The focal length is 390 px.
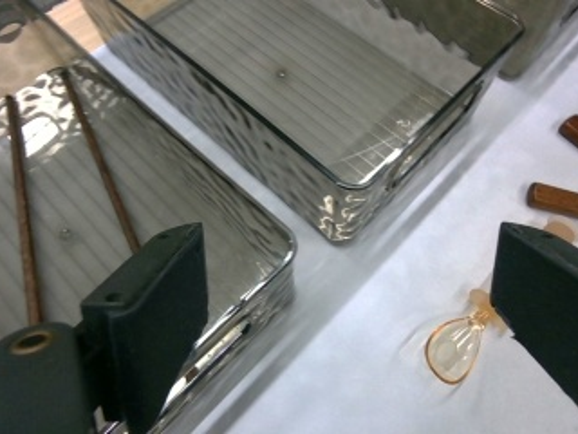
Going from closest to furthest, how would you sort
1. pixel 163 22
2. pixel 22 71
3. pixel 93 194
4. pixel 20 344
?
1. pixel 20 344
2. pixel 93 194
3. pixel 22 71
4. pixel 163 22

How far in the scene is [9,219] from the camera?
0.856 ft

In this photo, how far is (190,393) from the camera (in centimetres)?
19.0

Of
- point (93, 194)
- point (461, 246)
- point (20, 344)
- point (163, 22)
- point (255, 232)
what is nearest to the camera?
point (20, 344)

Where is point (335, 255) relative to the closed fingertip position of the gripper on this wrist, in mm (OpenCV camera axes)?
(10, 16, 128)

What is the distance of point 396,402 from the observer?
20.3 centimetres

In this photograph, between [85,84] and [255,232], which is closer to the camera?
[255,232]

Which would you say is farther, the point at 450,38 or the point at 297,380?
the point at 450,38

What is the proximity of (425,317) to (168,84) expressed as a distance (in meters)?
0.220

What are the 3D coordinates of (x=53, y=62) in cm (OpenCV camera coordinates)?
(-17.7, -11.7, 30.9)

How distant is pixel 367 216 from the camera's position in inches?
8.79

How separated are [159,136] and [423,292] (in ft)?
0.572

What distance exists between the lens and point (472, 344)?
21.3 cm

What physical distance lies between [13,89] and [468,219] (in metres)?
0.337

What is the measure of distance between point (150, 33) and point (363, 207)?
0.498 feet

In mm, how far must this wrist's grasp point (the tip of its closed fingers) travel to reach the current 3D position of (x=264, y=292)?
65

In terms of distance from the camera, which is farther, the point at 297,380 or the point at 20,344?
the point at 297,380

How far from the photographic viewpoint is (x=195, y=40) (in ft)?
1.058

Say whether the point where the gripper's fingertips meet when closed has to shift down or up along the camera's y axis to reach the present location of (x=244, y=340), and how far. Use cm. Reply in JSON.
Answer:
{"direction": "down", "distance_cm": 5.4}

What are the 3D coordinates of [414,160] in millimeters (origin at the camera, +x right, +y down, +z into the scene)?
(73, -33, 222)

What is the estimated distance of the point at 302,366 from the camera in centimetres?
21.4

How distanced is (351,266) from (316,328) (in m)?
0.042

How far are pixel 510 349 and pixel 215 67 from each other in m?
0.280

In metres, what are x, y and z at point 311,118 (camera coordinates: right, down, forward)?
(0.017, -0.071, 0.283)

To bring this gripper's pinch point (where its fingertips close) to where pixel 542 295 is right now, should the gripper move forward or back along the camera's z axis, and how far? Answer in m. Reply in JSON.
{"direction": "back", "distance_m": 0.034}

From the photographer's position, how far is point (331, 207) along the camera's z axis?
0.201 meters

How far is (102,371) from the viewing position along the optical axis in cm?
6.7
